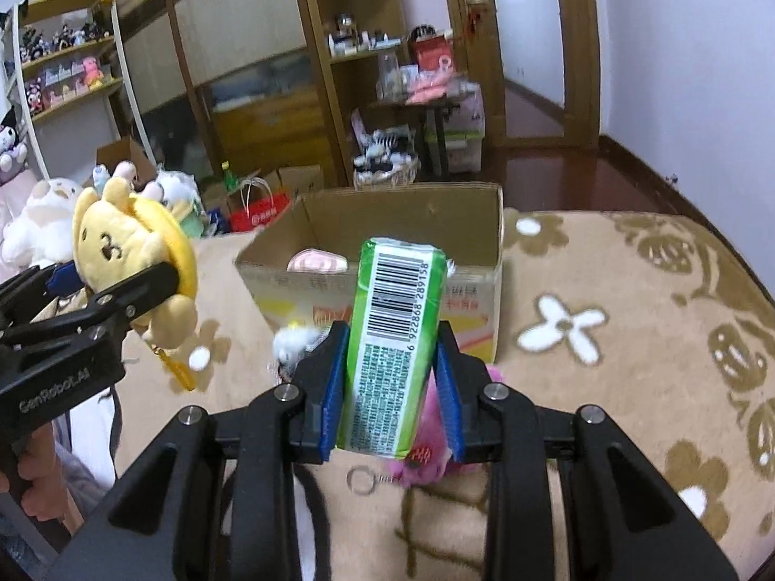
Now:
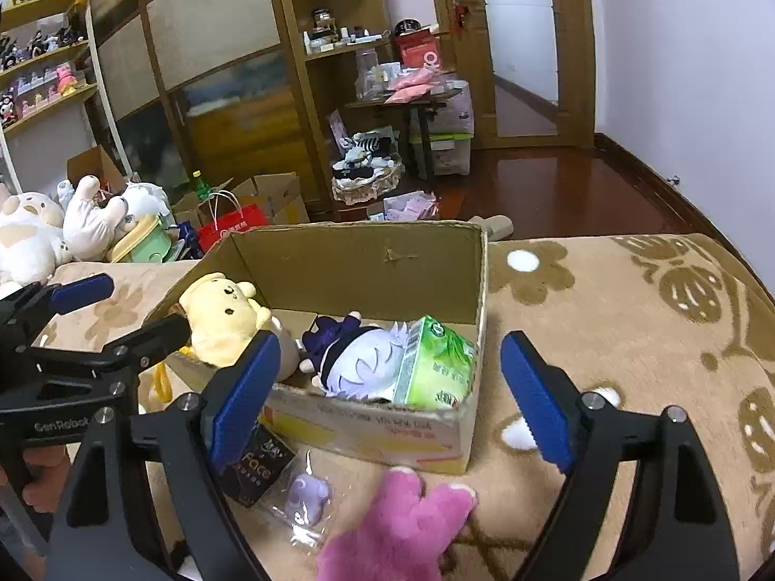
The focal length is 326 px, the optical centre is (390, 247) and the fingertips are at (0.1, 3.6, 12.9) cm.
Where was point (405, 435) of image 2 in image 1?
[457, 307]
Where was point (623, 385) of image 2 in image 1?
[606, 308]
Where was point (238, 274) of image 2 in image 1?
[305, 231]
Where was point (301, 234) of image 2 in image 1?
[362, 195]
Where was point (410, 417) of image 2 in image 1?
[462, 284]
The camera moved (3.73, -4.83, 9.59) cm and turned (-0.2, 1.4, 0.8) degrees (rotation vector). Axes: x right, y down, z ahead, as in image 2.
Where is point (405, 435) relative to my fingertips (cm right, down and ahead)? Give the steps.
Match in image 1: (457, 307)
Lens distortion: too large to triangulate
Depth by eye ~ 14.1 cm
Right of the camera ~ 0.8 cm
Down from the camera ~ 9.2 cm
Offset = (right, down, depth) - fingertips = (0.8, 9.2, 14.1) - (0.1, 3.6, 12.9) = (0.7, 5.6, 1.2) cm
Would closing now pinch that exact spot? no
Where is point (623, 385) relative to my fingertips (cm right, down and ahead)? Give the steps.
Match in image 1: (606, 308)
Lens distortion: too large to triangulate
Depth by eye ~ 19.0 cm
Right of the camera ~ 18.4 cm
Down from the camera ~ 10.9 cm
Offset = (right, down, depth) - fingertips = (18.4, 10.9, 19.0) - (0.1, 3.6, 12.9) = (18.3, 7.3, 6.1) cm
Would closing now pinch that exact spot? no
